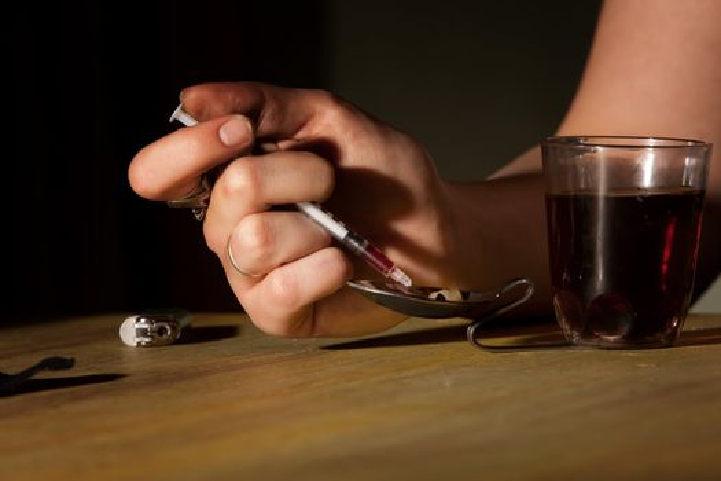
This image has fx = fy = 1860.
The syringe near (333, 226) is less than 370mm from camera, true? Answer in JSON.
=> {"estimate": false}
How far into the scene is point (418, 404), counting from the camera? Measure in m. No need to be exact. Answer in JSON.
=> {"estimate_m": 0.63}
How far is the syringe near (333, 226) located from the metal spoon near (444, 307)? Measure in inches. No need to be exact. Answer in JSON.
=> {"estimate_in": 2}
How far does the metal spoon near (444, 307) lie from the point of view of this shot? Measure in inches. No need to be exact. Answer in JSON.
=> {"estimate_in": 30}
